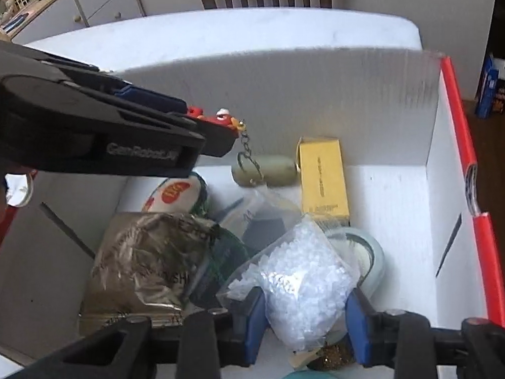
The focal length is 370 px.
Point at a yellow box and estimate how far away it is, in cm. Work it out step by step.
Position in the image: (320, 167)
Endpoints: (301, 184), (345, 180)
Apparent size = √((345 - 301)² + (184 - 180)²) = 44 px
Real size ≈ 3.1 cm
Depth = focal length × real size / apparent size = 370 × 3.1 / 44 = 26.1 cm
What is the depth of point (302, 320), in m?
0.133
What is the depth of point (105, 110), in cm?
11.8
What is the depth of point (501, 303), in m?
0.124
